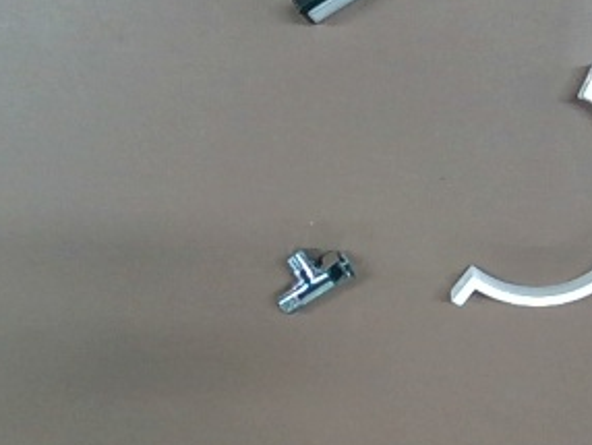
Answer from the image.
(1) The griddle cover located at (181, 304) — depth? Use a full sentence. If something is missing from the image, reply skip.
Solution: skip
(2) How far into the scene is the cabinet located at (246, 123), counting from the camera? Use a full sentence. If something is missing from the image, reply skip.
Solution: skip
(3) I want to know how far the small metal fitting located at (311, 278) is from the camera. Use a full sentence. If something is missing from the image, reply skip.
Solution: Along the camera's viewing axis, the small metal fitting located at (311, 278) is 57.7 centimetres out.
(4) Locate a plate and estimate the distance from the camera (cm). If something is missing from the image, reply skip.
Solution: skip
